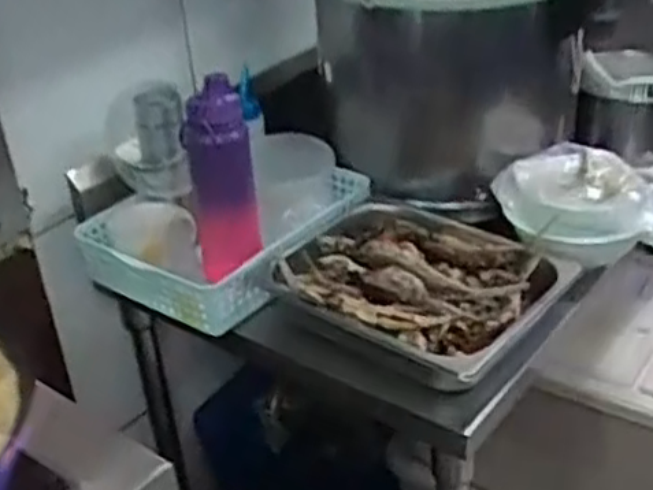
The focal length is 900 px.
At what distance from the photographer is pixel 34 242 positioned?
1.223 metres

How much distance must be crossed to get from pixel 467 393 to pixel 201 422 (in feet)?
1.926

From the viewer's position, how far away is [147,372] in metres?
1.390

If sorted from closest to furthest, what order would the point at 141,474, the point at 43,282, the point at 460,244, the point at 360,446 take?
the point at 141,474 < the point at 460,244 < the point at 43,282 < the point at 360,446

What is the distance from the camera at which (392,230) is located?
1.147 meters

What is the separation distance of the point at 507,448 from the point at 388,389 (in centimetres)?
48.5

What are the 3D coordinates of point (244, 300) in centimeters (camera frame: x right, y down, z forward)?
(-9.7, 6.6, 106.4)

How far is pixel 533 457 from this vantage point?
1.422 meters

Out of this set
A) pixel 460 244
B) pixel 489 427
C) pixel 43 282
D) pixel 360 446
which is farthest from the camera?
pixel 360 446

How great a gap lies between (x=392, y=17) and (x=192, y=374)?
0.607 metres

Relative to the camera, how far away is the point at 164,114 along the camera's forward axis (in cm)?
114.1

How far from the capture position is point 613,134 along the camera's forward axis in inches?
55.73

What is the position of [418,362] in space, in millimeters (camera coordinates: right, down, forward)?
(99, 126, 973)

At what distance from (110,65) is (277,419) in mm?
608

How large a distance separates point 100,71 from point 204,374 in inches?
18.91

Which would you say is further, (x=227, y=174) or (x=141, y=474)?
(x=227, y=174)

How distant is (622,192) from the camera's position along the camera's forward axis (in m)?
1.149

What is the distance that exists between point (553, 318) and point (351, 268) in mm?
249

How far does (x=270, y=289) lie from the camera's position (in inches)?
40.89

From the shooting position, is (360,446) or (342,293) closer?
(342,293)

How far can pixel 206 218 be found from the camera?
44.72 inches

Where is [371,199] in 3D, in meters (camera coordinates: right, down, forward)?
(0.062, -0.062, 1.225)

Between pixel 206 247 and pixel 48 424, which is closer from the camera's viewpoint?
pixel 48 424
